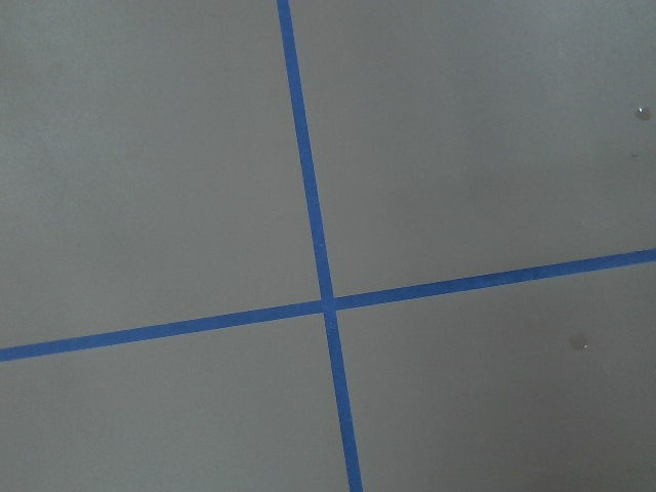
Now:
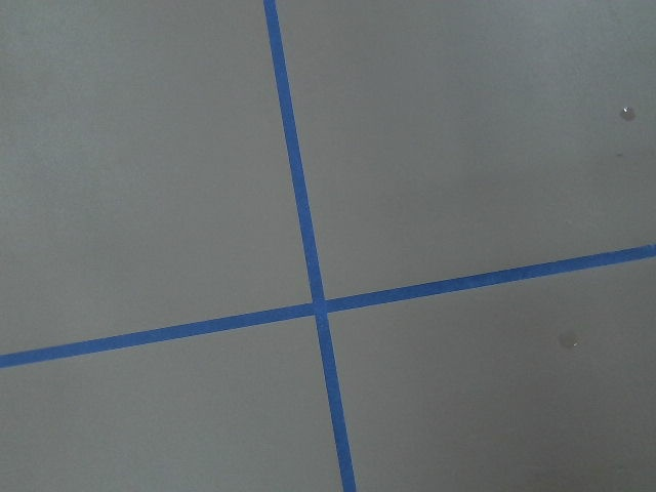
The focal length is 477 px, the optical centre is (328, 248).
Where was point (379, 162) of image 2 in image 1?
[391, 159]
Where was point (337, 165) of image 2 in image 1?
[348, 162]
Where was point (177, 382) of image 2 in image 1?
[184, 378]
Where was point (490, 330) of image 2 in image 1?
[500, 331]
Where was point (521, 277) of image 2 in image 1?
[532, 277]
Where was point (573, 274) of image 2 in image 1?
[585, 275]
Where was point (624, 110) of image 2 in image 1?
[640, 109]
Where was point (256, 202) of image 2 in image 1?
[266, 198]
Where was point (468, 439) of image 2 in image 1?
[477, 440]
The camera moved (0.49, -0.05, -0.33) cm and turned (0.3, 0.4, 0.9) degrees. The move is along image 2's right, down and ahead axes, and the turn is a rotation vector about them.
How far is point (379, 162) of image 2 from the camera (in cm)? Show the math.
Match in image 1: (391, 159)
Lens distortion: small
With the camera's turn undone = (391, 159) rotated by (-0.3, -0.4, -0.9) degrees = (386, 161)
Disparity in x = 386 − 379 = 7 px, too small to triangulate
Depth ≈ 38.6 cm
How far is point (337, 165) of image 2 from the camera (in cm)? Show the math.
Match in image 1: (348, 162)
Lens distortion: small
With the camera's turn undone = (348, 162) rotated by (-0.3, -0.4, -0.9) degrees = (343, 164)
Disparity in x = 343 − 337 = 6 px, too small to triangulate
Depth ≈ 38.6 cm
